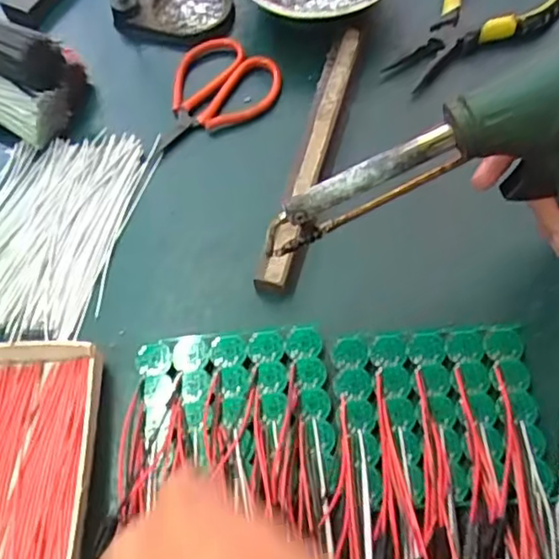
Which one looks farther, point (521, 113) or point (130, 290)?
point (130, 290)

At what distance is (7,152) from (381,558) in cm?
36.0

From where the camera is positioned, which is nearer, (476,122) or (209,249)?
(476,122)

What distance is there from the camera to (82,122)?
0.46m

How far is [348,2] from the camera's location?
1.484 feet

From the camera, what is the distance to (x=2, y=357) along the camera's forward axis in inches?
14.43

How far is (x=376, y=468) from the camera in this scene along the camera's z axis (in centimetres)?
33.1

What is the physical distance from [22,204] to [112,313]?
10.7 cm

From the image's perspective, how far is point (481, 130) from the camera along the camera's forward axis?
10.64 inches

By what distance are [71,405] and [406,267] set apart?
21.9cm

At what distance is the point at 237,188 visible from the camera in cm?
42.5

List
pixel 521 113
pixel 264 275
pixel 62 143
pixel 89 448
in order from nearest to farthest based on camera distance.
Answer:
pixel 521 113
pixel 89 448
pixel 264 275
pixel 62 143

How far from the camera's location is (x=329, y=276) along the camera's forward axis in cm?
39.0

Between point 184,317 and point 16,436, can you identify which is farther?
point 184,317

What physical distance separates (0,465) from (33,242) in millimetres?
144

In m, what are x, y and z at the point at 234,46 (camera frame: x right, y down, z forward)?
(-0.033, -0.170, 0.459)

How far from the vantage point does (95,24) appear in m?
0.47

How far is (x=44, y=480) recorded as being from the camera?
332 mm

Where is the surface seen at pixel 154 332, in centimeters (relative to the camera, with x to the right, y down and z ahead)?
(-7.7, 3.2, 37.9)

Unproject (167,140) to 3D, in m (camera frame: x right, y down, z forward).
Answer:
(-0.078, -0.097, 0.434)

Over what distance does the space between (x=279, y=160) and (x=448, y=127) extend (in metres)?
0.17

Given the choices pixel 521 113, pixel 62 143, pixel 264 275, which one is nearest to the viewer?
pixel 521 113

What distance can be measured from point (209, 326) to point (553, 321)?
20.5 centimetres
